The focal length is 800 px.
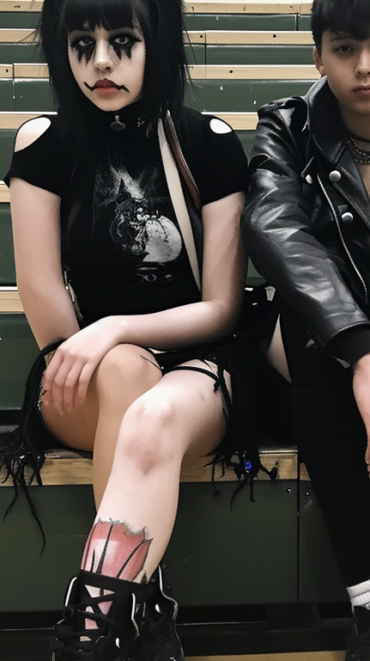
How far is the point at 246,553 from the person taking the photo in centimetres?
101

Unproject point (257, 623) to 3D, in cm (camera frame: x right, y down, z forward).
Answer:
(10, 39, 107)

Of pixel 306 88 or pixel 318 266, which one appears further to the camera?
pixel 306 88

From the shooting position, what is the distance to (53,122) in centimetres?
103

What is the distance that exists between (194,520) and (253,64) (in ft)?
5.86

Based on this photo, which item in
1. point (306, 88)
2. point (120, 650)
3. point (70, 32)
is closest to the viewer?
point (120, 650)

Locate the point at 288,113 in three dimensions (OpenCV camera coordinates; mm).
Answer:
(134, -282, 1033)

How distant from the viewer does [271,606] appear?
1.10 metres

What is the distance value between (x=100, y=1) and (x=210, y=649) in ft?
2.66

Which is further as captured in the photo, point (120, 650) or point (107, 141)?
point (107, 141)

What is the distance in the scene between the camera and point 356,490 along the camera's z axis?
2.99 ft

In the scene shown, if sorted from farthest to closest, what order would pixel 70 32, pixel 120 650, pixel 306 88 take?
pixel 306 88, pixel 70 32, pixel 120 650

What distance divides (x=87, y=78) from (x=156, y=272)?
0.25 meters

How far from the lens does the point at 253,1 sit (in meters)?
3.36

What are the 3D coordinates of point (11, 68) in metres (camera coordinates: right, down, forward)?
(-0.46, -0.70, 2.18)

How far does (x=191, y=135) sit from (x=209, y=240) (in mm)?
141

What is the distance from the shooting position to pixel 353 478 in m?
0.91

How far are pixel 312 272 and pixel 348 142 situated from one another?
8.3 inches

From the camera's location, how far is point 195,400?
0.89m

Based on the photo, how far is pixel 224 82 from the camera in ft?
6.69

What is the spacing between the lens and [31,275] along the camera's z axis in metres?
1.00

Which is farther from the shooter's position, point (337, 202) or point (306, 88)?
point (306, 88)

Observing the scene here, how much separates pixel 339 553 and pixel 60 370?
384 millimetres
